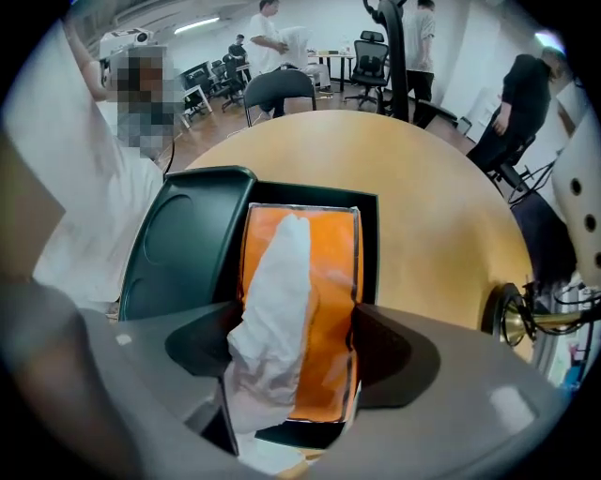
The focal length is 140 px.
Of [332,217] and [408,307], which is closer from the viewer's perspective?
[332,217]

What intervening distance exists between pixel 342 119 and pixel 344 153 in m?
0.135

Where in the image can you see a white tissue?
(277, 291)

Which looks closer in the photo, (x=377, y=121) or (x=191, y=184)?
(x=191, y=184)

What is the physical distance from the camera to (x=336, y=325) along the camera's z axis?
3.02 inches

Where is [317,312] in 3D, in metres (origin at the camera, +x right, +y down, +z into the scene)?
(0.010, 0.045, 0.078)

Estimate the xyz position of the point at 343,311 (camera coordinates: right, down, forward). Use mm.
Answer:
(26, 46, 78)

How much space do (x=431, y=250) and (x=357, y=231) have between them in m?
0.149

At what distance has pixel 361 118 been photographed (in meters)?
0.261

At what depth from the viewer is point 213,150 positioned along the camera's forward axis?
0.828 feet

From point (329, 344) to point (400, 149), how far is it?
328mm

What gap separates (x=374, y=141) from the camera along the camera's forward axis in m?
0.227

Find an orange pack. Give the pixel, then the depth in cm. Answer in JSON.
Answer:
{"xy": [323, 272], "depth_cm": 8.3}

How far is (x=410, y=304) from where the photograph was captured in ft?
0.424

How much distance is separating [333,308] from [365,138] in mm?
303

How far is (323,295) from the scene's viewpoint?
0.080 meters

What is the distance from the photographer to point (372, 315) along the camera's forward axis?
0.063 metres

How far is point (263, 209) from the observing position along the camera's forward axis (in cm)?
9.4

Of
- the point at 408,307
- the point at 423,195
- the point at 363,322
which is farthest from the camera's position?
the point at 423,195
